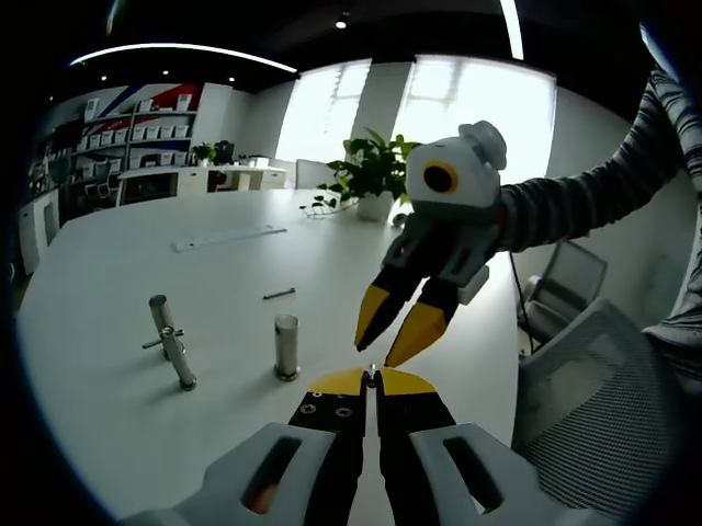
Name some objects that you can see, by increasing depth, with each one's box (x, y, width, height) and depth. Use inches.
silver metal cylinder: [274, 315, 27, 66]; 7.3 in
green potted plant: [309, 128, 109, 93]; 31.0 in
gray mesh chair: [296, 159, 40, 31]; 64.4 in
green potted plant: [192, 142, 24, 25]; 89.1 in

